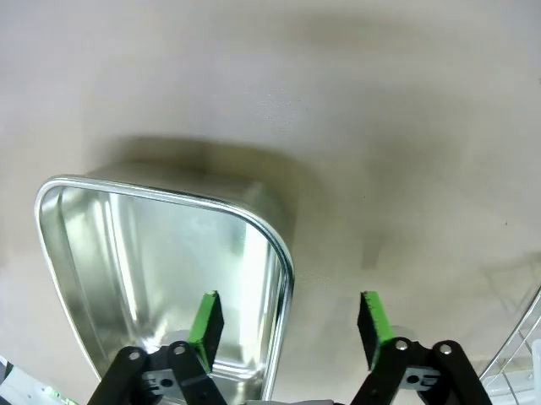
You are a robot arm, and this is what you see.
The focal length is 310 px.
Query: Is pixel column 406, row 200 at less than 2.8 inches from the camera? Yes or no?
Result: No
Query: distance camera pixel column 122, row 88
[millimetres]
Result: 144 millimetres
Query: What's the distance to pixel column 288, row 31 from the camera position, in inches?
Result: 4.8 inches
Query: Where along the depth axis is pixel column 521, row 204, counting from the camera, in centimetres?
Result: 13.5 centimetres
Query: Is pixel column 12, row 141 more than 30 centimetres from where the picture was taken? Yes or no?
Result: No
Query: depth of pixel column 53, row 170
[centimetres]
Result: 17.3 centimetres
